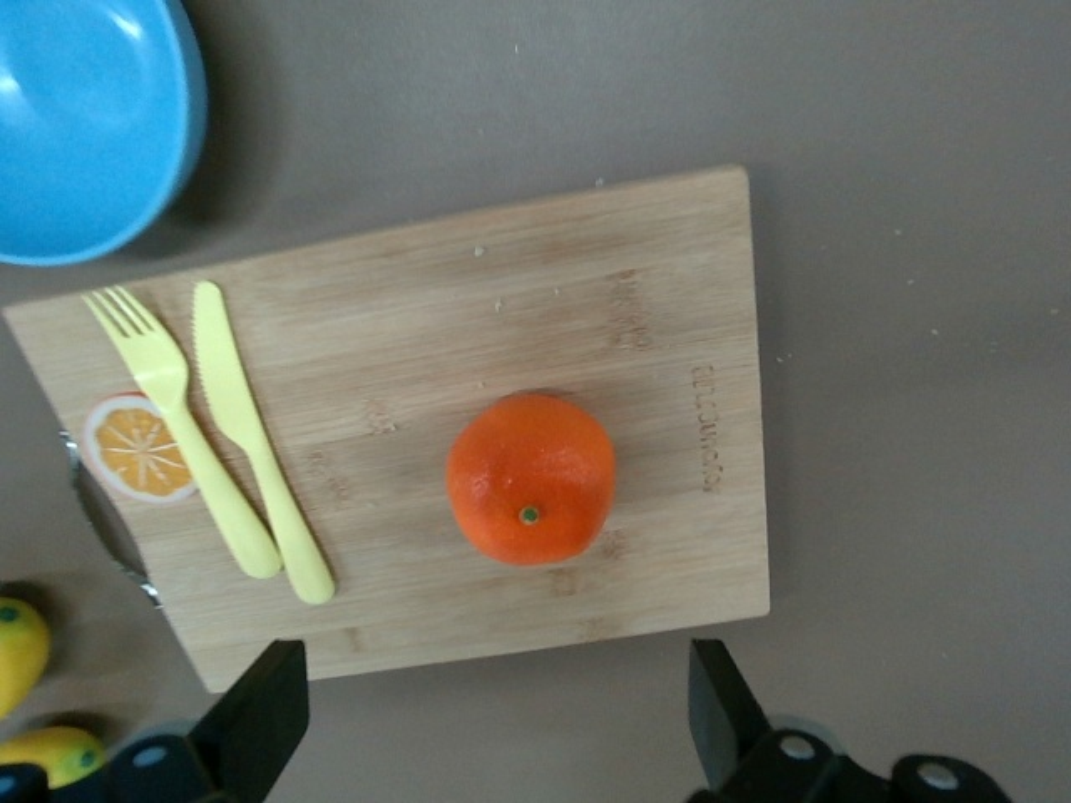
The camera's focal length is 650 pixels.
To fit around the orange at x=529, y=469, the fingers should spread 7.0 centimetres.
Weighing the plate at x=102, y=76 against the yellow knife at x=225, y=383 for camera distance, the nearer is the plate.
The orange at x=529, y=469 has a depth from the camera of 26.1 centimetres.
